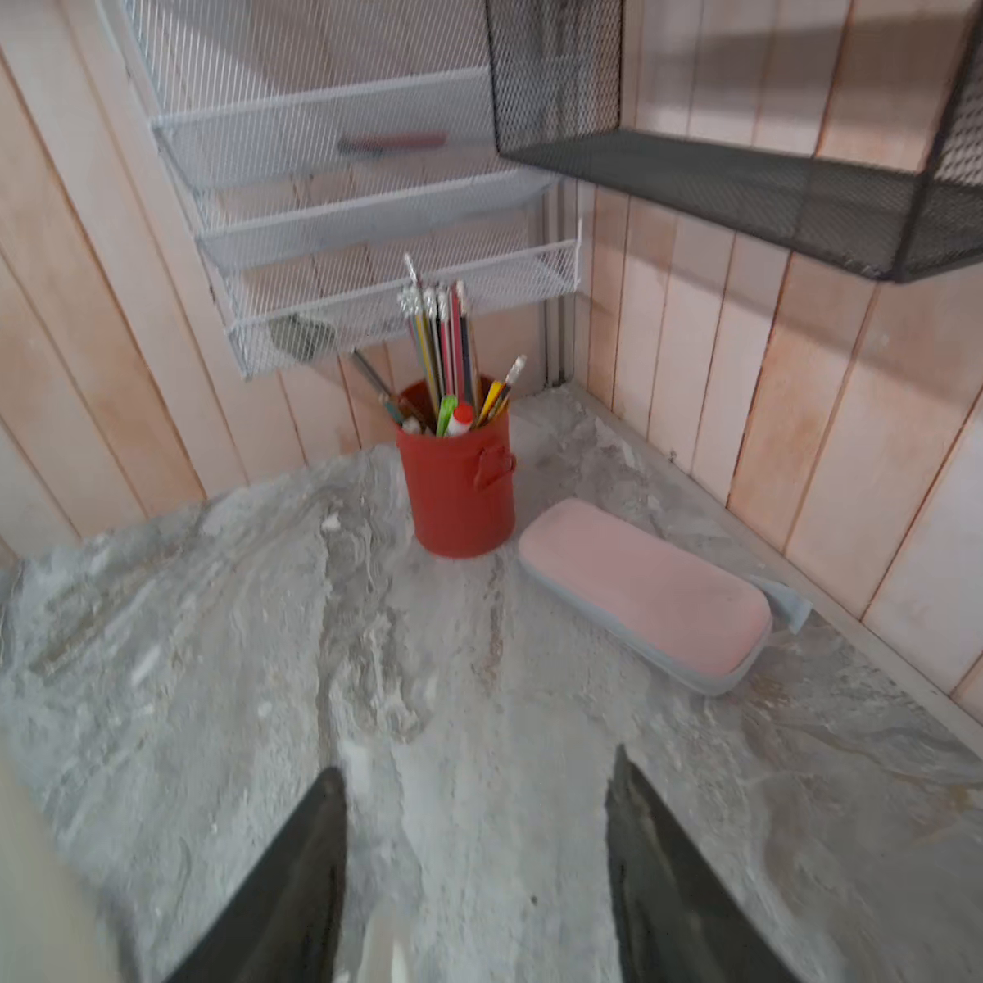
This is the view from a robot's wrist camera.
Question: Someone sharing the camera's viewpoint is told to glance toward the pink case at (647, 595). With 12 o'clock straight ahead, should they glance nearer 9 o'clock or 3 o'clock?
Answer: 3 o'clock.

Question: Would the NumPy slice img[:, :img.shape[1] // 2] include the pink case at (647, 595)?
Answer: No.

